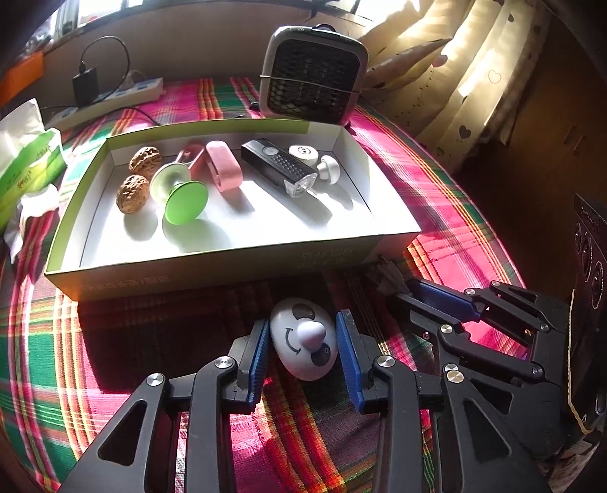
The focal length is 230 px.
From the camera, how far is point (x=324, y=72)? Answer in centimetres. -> 19.8 cm
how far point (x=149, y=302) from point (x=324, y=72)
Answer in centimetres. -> 27.0 cm
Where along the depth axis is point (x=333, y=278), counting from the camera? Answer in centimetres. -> 15.3 cm
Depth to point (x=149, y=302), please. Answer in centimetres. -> 11.4 cm
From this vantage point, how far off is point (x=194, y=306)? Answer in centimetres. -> 12.1 cm
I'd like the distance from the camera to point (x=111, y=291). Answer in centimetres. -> 10.0 cm
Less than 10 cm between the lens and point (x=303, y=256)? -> no
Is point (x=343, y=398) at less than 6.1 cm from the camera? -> no
